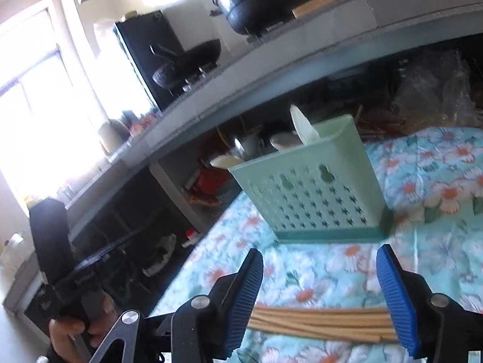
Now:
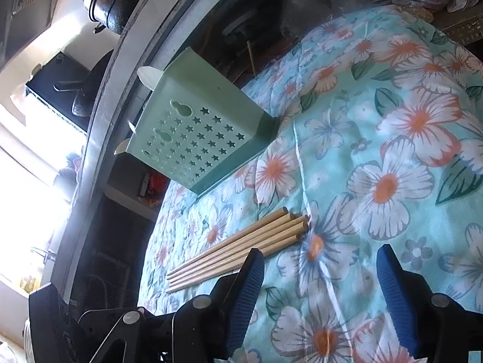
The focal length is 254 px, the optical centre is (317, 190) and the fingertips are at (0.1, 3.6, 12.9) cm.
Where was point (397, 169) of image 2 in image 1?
out of view
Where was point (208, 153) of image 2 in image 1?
[321, 217]
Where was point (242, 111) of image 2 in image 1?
[373, 199]
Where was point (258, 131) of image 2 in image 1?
[380, 223]
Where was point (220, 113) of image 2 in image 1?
[358, 195]
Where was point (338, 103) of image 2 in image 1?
[458, 231]
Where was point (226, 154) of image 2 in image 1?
[338, 226]
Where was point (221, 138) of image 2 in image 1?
[345, 213]
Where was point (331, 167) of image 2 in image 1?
[442, 286]
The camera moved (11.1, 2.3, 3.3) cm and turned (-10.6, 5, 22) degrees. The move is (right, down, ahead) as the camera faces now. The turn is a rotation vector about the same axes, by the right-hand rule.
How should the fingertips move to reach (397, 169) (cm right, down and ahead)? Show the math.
Match in image 1: out of view, so can't triangulate
Depth ≈ 15.9 cm
Right of the camera ≈ 5.2 cm
Down from the camera ≈ -1.3 cm
Offset = (right, down, depth) - fingertips = (5.2, -1.3, 15.9) - (0.1, 3.6, 12.9) = (5.1, -4.9, 3.0) cm
Is that point where the fingertips would close? no
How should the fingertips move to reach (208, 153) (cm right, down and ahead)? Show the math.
Match in image 1: (321, 217)
Lens distortion: too large to triangulate
Depth ≈ 28.6 cm
Right of the camera ≈ -13.3 cm
Down from the camera ≈ -4.5 cm
Offset = (right, down, depth) - fingertips = (-13.3, -4.5, 28.6) - (0.1, 3.6, 12.9) = (-13.4, -8.1, 15.7) cm
Is that point where the fingertips would close? no
